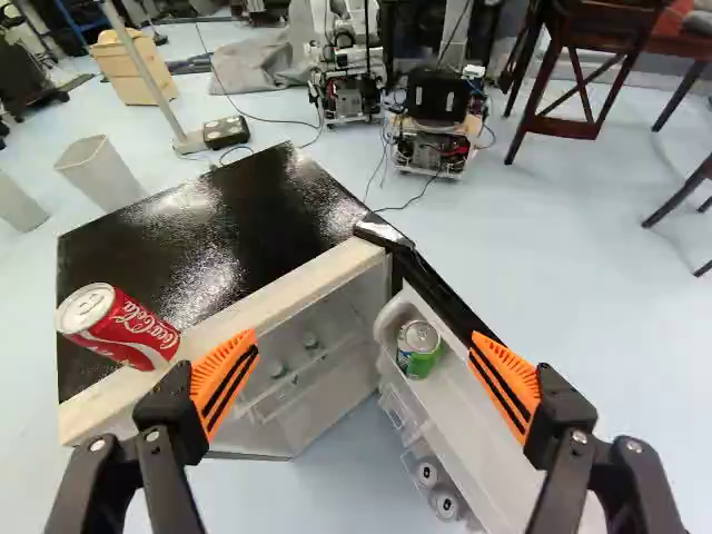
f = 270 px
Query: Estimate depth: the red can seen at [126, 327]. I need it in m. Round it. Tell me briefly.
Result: From the lens, the red can seen at [126, 327] is about 0.25 m away.
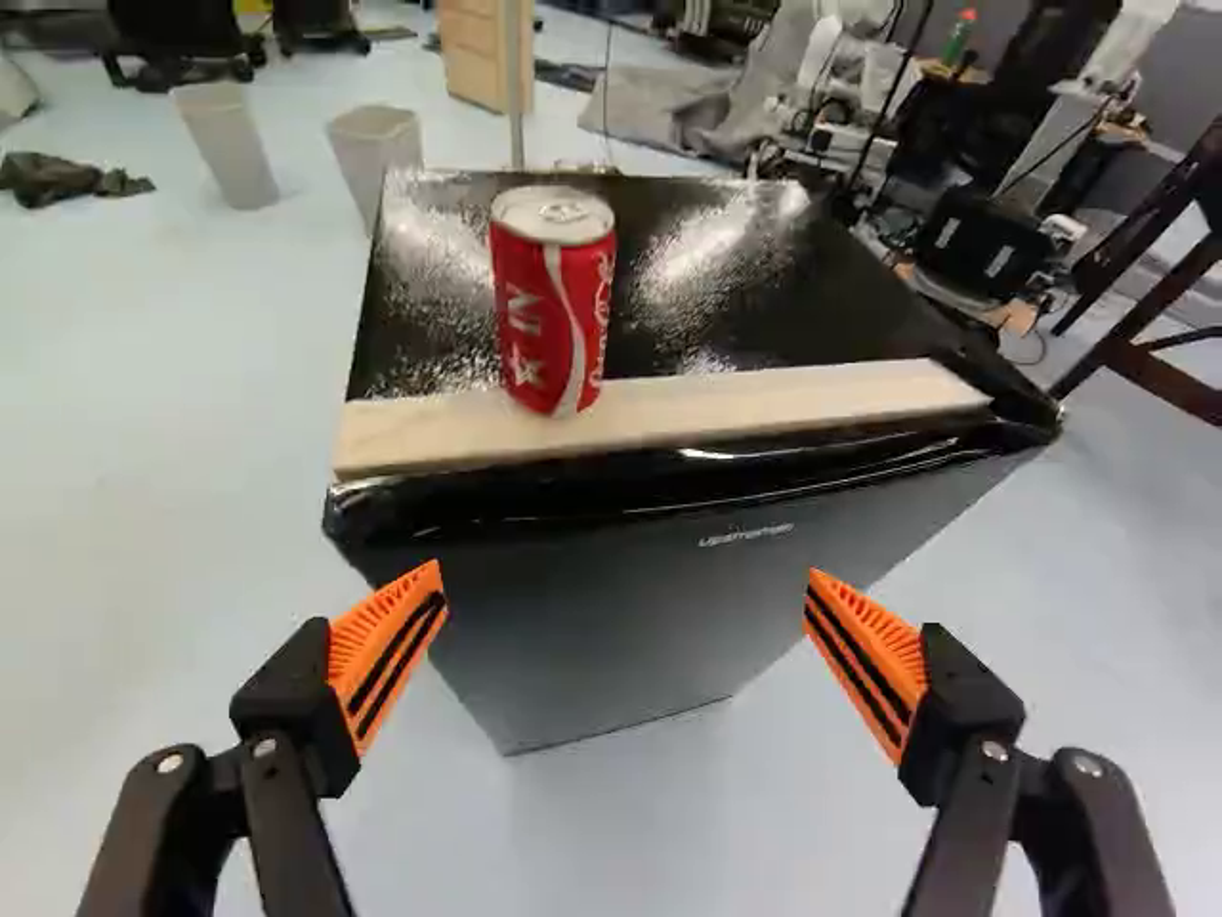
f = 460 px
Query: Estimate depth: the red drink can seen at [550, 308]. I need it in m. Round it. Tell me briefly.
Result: From the lens, the red drink can seen at [550, 308] is about 0.21 m away.
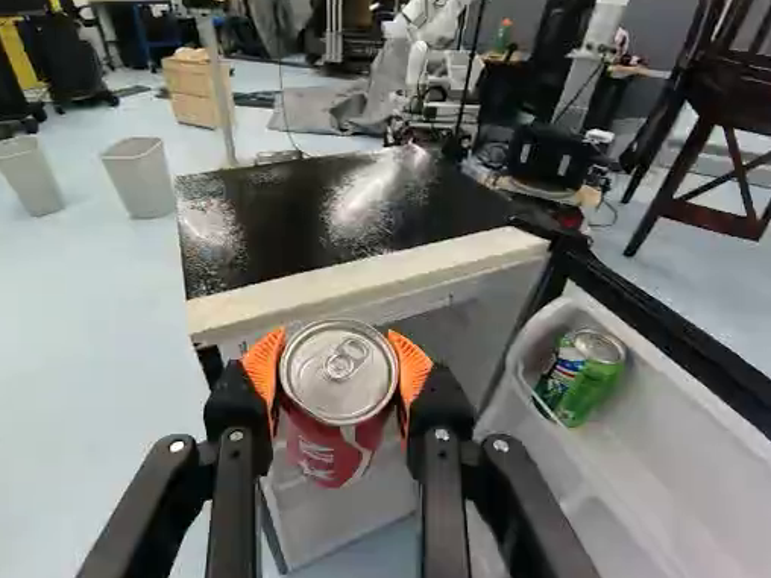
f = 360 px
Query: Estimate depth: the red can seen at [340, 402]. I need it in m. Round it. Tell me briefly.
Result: From the lens, the red can seen at [340, 402] is about 0.16 m away.
